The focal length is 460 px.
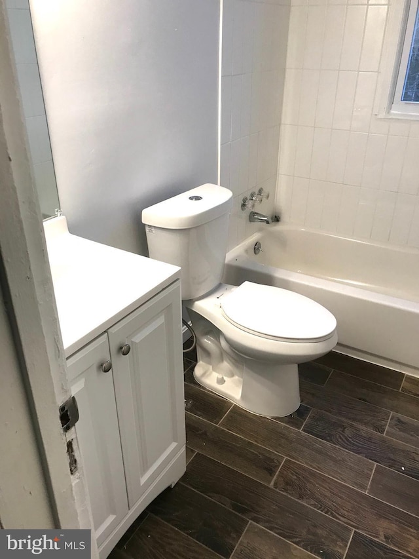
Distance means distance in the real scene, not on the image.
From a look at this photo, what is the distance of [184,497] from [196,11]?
173cm

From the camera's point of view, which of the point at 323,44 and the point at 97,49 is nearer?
the point at 97,49

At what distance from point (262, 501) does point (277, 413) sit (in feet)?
1.32

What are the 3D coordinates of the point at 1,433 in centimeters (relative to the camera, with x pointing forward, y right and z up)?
(49, -22, -16)

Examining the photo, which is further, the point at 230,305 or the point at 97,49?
the point at 230,305

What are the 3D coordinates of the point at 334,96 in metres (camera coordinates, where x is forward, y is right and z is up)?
(2.42, 0.65, 0.96)

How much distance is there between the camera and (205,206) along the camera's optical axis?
166cm

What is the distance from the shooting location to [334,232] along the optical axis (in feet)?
8.86

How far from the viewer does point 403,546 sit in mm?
1422

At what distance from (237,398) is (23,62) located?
4.69 ft

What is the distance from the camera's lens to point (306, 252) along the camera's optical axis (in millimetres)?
2768

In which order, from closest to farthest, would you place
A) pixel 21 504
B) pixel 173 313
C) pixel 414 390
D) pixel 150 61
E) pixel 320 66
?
pixel 21 504 < pixel 173 313 < pixel 150 61 < pixel 414 390 < pixel 320 66

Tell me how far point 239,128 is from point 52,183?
1117 millimetres

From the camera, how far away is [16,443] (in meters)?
0.51

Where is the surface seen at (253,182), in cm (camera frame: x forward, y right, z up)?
(247, 23, 52)

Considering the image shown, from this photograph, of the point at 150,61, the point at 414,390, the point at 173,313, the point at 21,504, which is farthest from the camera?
the point at 414,390

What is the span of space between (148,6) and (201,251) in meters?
0.83

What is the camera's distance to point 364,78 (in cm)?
231

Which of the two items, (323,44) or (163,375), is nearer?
(163,375)

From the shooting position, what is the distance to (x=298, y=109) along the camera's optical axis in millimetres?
2549

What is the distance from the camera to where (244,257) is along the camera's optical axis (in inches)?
94.5

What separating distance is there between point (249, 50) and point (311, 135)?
0.66 m

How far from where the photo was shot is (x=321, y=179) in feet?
8.63
